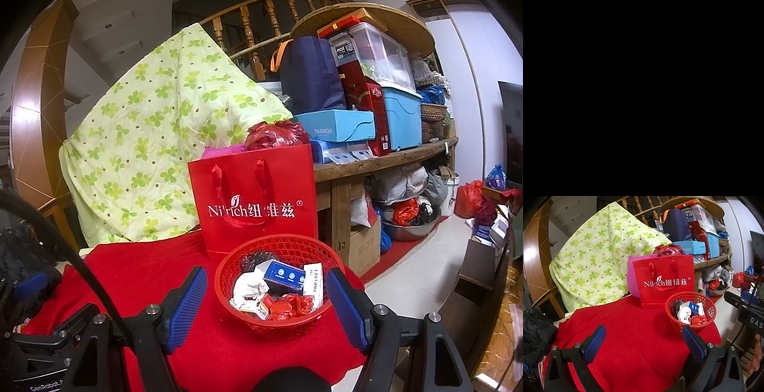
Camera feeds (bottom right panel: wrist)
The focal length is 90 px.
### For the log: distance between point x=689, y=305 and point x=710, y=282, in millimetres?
about 1152 millimetres

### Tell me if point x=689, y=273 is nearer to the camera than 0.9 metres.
yep

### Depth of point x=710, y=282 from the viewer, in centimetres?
about 111.4 centimetres

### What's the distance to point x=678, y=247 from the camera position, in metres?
about 0.555 metres

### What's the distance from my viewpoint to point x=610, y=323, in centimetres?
about 62.4 centimetres

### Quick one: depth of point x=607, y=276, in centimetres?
about 107.8 centimetres

